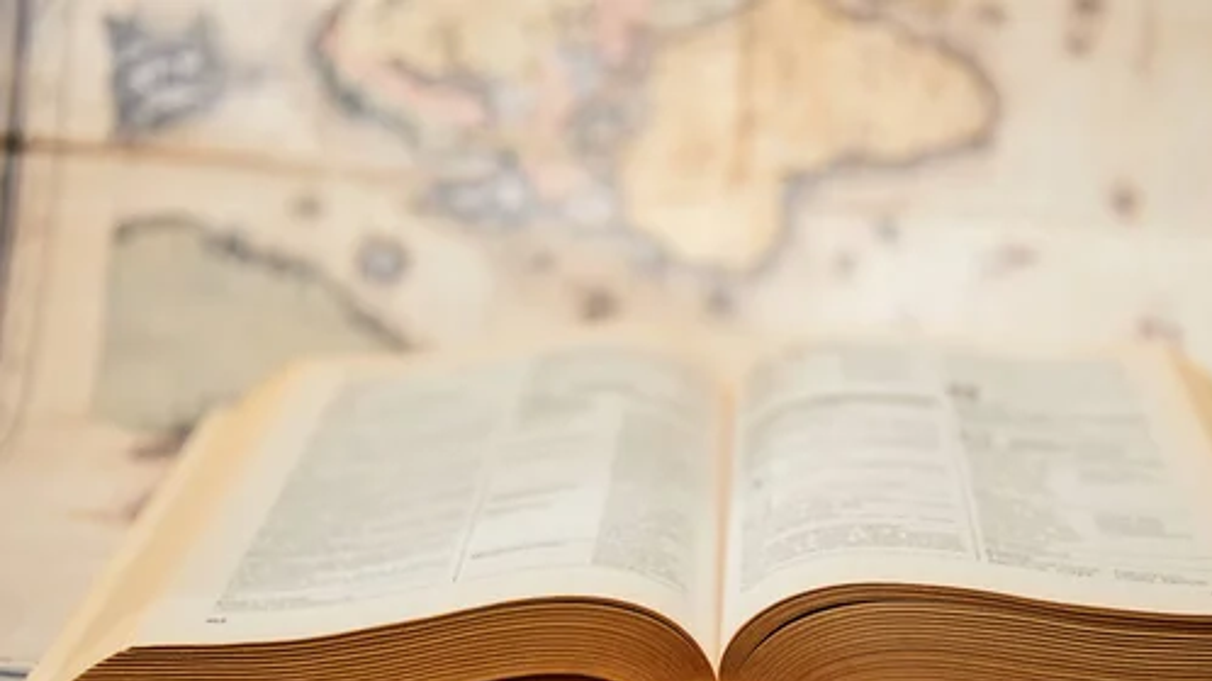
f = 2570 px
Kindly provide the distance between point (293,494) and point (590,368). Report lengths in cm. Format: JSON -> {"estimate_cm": 10.2}
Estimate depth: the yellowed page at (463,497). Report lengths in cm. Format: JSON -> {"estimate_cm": 72.7}
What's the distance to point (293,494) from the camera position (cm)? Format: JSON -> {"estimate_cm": 74.7}
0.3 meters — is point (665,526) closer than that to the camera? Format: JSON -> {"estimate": false}
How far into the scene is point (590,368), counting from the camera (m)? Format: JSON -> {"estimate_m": 0.791}
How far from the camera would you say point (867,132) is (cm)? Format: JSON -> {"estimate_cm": 90.5}
